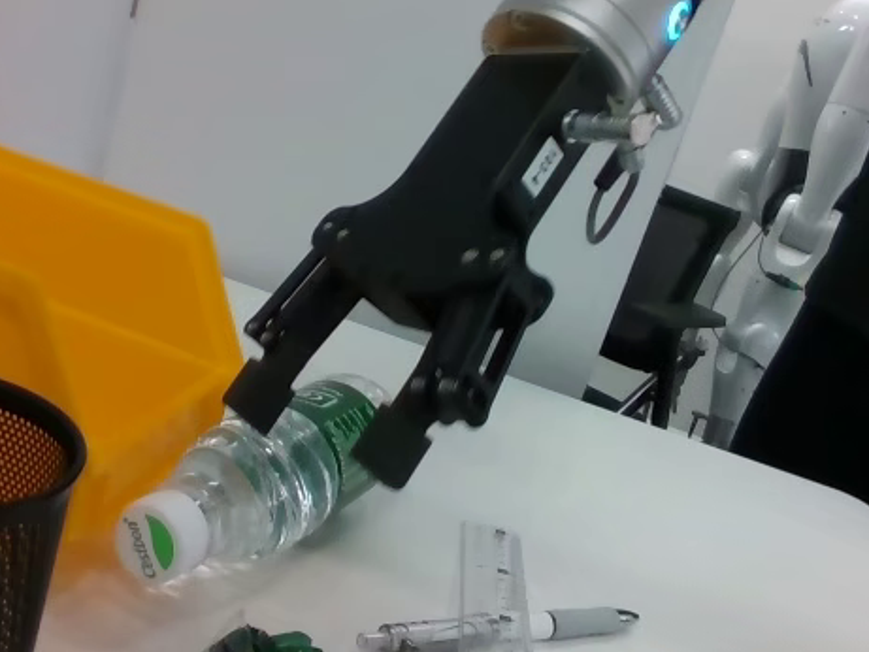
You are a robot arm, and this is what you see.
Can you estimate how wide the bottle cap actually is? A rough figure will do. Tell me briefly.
3 centimeters wide.
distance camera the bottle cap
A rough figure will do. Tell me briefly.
About 41 centimeters from the camera.
